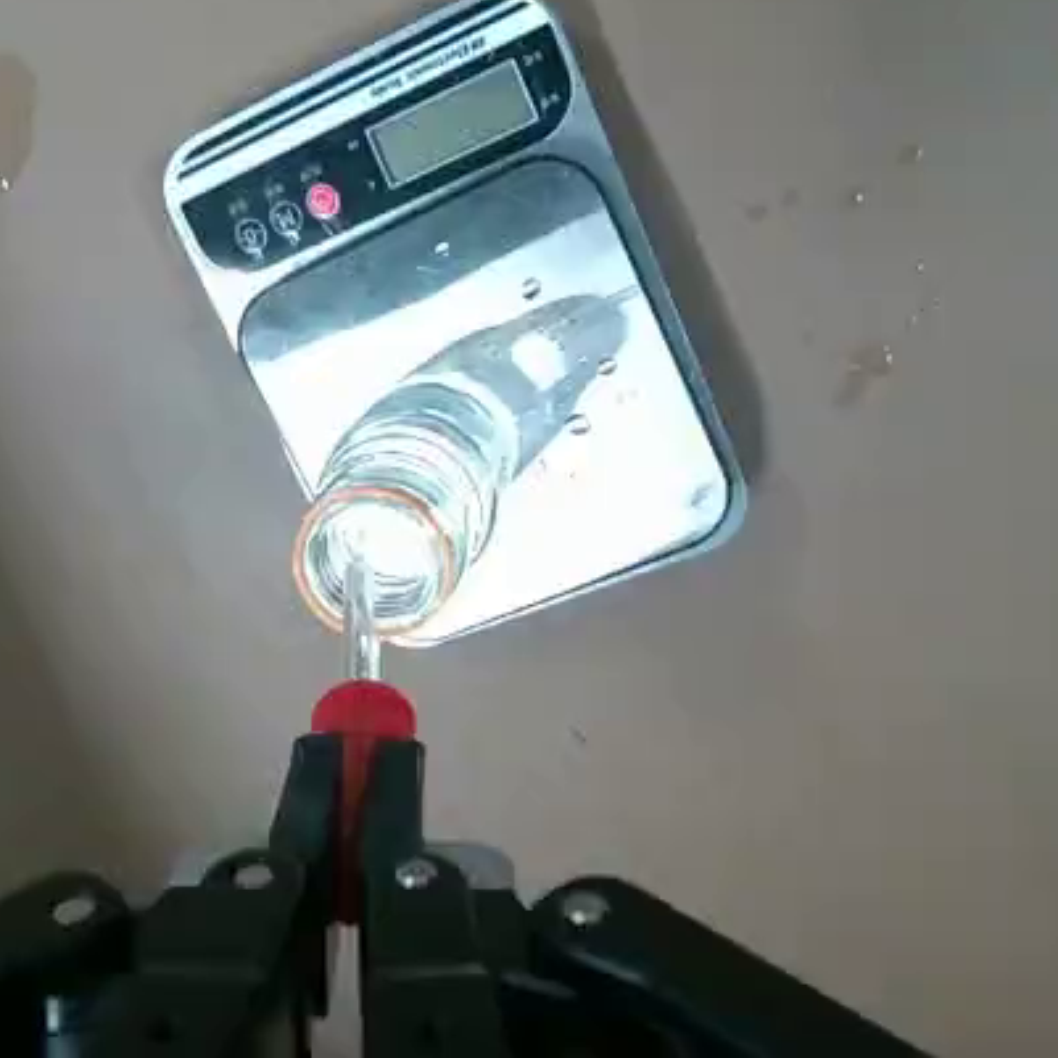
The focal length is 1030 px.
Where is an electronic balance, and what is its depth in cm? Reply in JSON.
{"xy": [391, 133], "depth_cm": 34.2}
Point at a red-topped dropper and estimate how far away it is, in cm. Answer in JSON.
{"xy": [360, 716], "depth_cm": 15.5}
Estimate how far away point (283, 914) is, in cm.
10.1
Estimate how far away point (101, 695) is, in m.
0.445
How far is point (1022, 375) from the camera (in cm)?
34.9
